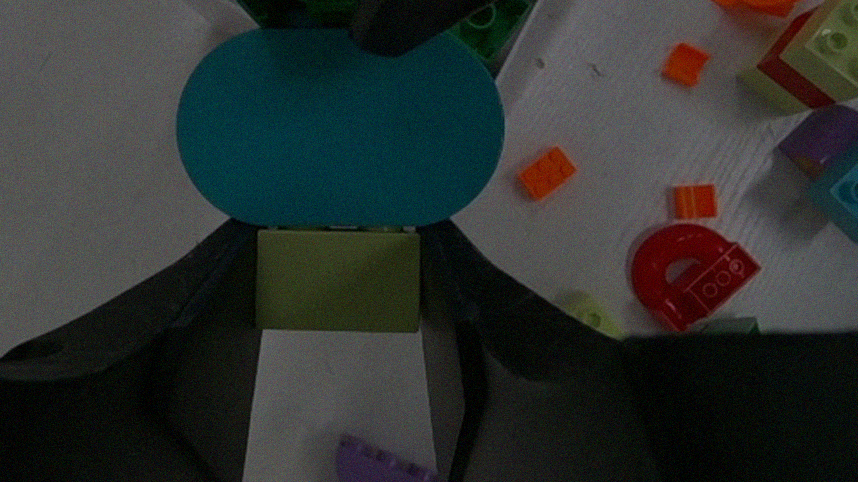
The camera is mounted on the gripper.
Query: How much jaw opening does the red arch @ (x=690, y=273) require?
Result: 4.8 cm
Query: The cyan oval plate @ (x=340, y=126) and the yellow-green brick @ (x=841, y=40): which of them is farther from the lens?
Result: the yellow-green brick
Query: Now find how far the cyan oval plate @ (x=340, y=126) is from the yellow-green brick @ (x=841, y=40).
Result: 24.6 cm
